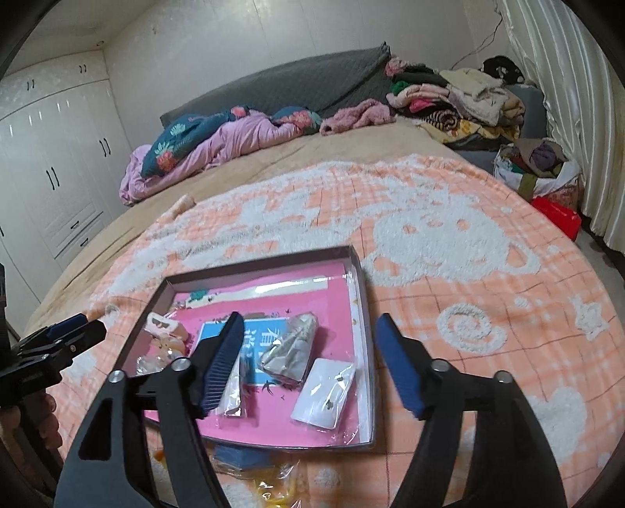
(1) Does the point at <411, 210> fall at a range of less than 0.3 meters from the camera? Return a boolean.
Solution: False
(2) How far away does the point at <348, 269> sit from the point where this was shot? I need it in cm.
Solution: 30.0 centimeters.
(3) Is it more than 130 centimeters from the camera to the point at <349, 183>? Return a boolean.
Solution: False
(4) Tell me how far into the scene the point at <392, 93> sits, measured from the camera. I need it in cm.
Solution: 137.2 centimeters.
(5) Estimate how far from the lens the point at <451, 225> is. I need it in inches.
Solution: 12.9 inches.
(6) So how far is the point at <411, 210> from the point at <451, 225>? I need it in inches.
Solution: 3.3 inches.
